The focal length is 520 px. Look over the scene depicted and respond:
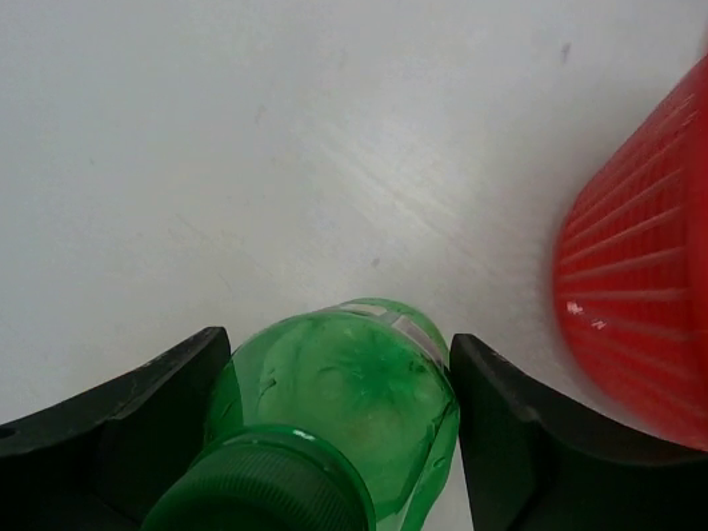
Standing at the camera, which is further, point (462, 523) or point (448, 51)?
point (448, 51)

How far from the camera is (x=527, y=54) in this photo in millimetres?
333

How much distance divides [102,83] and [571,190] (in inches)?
12.21

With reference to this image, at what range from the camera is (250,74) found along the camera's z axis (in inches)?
13.47

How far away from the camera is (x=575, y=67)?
330mm

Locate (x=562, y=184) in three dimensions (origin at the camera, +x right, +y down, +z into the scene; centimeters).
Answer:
(12.9, -5.0, 32.4)

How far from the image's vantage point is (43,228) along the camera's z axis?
0.34m

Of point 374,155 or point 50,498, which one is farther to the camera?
point 374,155

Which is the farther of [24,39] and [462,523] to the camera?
[24,39]

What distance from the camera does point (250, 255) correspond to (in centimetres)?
33.2

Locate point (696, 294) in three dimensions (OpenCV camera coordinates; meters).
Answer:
(0.087, 0.007, 0.130)

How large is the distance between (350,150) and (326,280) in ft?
0.28

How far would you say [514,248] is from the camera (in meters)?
0.32

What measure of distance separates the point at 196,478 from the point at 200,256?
0.896 ft

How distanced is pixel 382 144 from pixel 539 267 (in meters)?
0.12

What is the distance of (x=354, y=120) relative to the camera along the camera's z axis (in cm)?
33.6

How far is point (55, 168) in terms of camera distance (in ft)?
1.13
